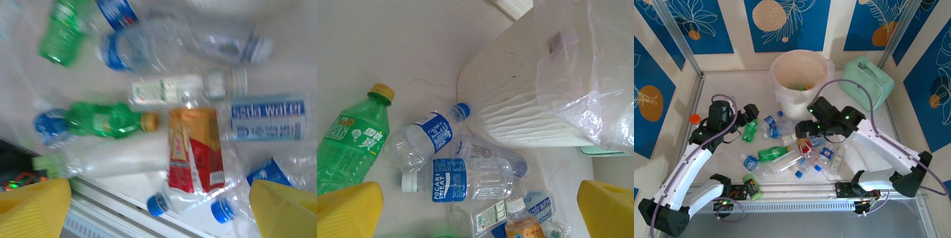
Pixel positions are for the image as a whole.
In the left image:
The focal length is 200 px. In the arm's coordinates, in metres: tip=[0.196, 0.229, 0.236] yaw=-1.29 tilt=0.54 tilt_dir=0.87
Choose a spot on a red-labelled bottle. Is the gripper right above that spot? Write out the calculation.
Red-labelled bottle: pixel (195, 149)
Spot straight below the gripper: (195, 149)
Error right in the image: about 0.000 m
Error up in the image: about 0.000 m
Image right, in the arm's axes = (cos(yaw), sin(yaw)) = (cos(-1.29), sin(-1.29)) = (0.277, -0.961)
Image up, in the arm's axes = (-sin(yaw), cos(yaw)) = (0.961, 0.277)
Move = error right * image right + error up * image up = 0.000 * (0.277, -0.961) + 0.000 * (0.961, 0.277) = (0.000, 0.000) m
Target = tip + move = (0.196, 0.229) + (0.000, 0.000) = (0.196, 0.229) m
Distance to move = sqrt(0.000^2 + 0.000^2) = 0.000 m
Lined up (within 0.02 m)? 0.000 < 0.02, so yes
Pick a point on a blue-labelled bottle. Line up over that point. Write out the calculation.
Blue-labelled bottle: pixel (267, 121)
Spot straight below the gripper: (195, 149)
Error right in the image: about 0.077 m
Error up in the image: about 0.028 m
Image right, in the arm's axes = (cos(yaw), sin(yaw)) = (cos(-1.29), sin(-1.29)) = (0.277, -0.961)
Image up, in the arm's axes = (-sin(yaw), cos(yaw)) = (0.961, 0.277)
Move = error right * image right + error up * image up = 0.077 * (0.277, -0.961) + 0.028 * (0.961, 0.277) = (0.048, -0.066) m
Target = tip + move = (0.196, 0.229) + (0.048, -0.066) = (0.244, 0.163) m
Distance to move = sqrt(0.048^2 + (-0.066)^2) = 0.082 m
Lined up before moving (within 0.02 m)? 0.082 >= 0.02, so no
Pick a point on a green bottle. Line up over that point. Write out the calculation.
Green bottle: pixel (104, 119)
Spot straight below the gripper: (195, 149)
Error right in the image: about -0.146 m
Error up in the image: about 0.029 m
Image right, in the arm's axes = (cos(yaw), sin(yaw)) = (cos(-1.29), sin(-1.29)) = (0.277, -0.961)
Image up, in the arm's axes = (-sin(yaw), cos(yaw)) = (0.961, 0.277)
Move = error right * image right + error up * image up = -0.146 * (0.277, -0.961) + 0.029 * (0.961, 0.277) = (-0.013, 0.148) m
Target = tip + move = (0.196, 0.229) + (-0.013, 0.148) = (0.183, 0.377) m
Distance to move = sqrt((-0.013)^2 + 0.148^2) = 0.149 m
Lined up before moving (within 0.02 m)? 0.149 >= 0.02, so no
